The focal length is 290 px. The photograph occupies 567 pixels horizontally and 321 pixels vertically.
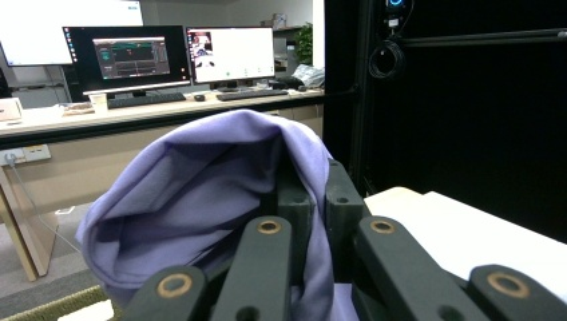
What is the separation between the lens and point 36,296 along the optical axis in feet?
4.276

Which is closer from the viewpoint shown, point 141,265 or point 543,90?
point 141,265

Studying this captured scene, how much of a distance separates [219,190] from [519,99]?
1.259 metres

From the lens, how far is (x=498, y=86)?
1.056 m

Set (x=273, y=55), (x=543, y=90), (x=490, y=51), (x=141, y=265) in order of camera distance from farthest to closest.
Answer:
(x=273, y=55)
(x=490, y=51)
(x=543, y=90)
(x=141, y=265)

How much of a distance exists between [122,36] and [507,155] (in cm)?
193.2

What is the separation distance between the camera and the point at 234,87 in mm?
2101

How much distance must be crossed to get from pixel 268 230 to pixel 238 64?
6.904ft

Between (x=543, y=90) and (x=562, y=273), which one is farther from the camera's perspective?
(x=543, y=90)

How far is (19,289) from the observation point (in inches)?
52.95

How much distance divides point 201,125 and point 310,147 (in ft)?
0.115

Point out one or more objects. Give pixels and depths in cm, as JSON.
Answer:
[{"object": "cloth", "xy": [194, 194], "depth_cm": 10.8}]

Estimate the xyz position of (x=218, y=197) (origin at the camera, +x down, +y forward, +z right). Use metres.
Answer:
(0.014, 0.112, -0.025)

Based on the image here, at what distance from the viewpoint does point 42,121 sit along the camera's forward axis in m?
1.286

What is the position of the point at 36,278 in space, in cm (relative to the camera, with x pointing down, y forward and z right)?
(57.8, 141.0, -120.4)

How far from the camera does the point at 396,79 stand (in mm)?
1380

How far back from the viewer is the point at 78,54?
5.018ft

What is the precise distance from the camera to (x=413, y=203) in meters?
0.690
